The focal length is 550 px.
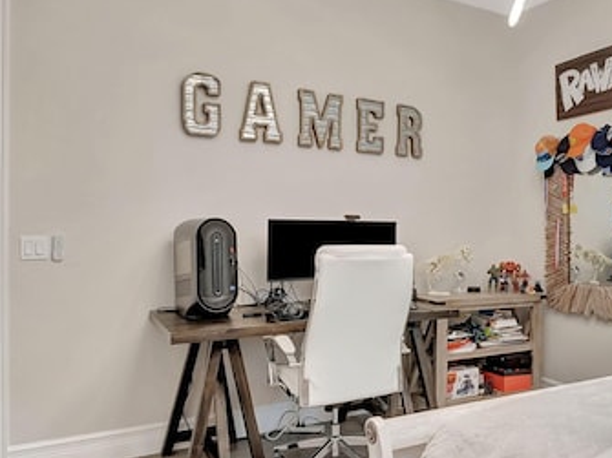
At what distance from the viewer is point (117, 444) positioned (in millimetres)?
2995

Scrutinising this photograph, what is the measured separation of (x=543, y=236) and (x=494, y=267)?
16.1 inches

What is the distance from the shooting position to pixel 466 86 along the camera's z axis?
3.85 meters

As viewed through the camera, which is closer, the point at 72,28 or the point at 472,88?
the point at 72,28

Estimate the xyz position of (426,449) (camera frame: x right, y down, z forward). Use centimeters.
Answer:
(29, 53, 128)

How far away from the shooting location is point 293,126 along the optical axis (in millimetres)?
3355

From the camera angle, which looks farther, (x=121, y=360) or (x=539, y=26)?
(x=539, y=26)

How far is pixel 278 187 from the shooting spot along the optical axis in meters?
3.32

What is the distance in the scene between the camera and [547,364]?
11.7ft

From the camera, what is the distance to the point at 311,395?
2452 mm

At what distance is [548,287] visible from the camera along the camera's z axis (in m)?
3.54

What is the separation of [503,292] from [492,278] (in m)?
0.19

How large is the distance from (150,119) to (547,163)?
2.48m

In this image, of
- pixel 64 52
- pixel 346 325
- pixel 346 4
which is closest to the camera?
pixel 346 325

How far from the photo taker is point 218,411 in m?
2.74

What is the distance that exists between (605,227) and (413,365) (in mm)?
1479

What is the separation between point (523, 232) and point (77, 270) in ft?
9.23

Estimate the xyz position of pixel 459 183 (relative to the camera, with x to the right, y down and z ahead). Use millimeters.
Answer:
(1106, -328, 3807)

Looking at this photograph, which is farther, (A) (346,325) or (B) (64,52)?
(B) (64,52)

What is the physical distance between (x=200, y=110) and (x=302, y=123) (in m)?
0.58

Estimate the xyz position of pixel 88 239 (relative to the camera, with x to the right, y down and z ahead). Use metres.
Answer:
(-1.05, 0.06, 2.97)

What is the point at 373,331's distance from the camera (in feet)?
8.17

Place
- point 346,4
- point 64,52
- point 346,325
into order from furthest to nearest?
point 346,4, point 64,52, point 346,325
